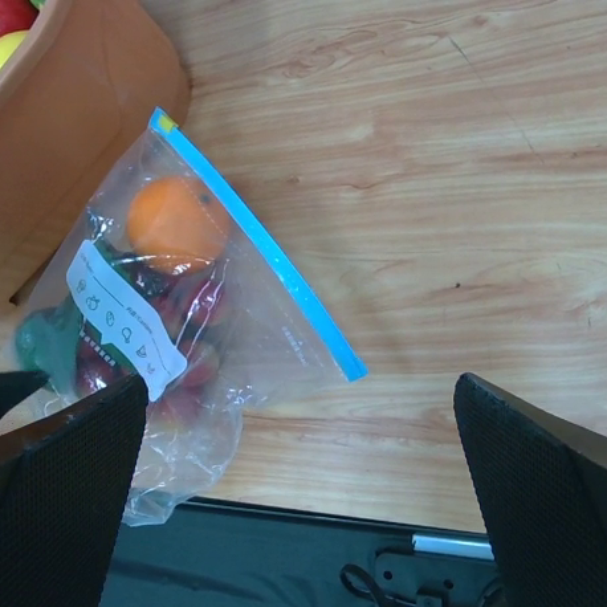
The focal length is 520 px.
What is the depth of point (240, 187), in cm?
43.8
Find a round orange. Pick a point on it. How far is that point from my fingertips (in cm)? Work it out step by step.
Where the fingertips would meet: at (300, 386), depth ≈ 14.9 cm
Round orange: at (179, 224), depth ≈ 36.5 cm
Ahead = object depth − fingertip depth = 36.5 − 14.9 = 21.6 cm
Right of the fingertips ≈ -8.8 cm
Down from the fingertips ≈ -8.5 cm
Total distance = √(ahead² + right² + down²) = √(21.6² + (-8.8)² + (-8.5)²) = 24.8 cm
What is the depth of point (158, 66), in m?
0.411
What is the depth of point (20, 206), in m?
0.407
